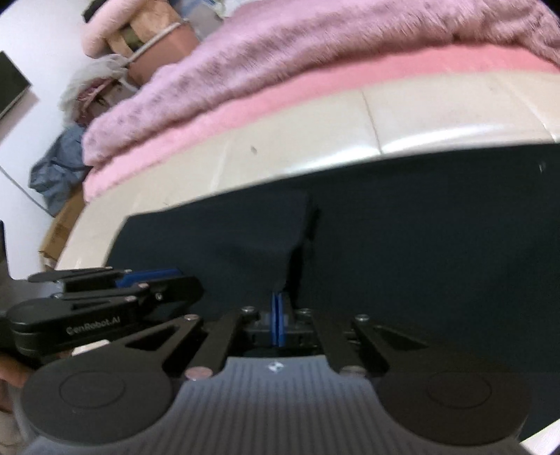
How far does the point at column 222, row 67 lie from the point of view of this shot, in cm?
The depth is 39.5 centimetres.
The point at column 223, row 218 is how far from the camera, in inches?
Looks like 9.1 inches.
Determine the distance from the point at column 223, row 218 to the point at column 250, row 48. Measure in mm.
roughly 337 millimetres
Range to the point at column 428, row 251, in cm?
I'd estimate 14.6 centimetres.
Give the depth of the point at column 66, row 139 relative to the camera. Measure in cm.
It's roughly 105.2 centimetres from the lens.
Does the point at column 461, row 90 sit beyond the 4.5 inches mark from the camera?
Yes
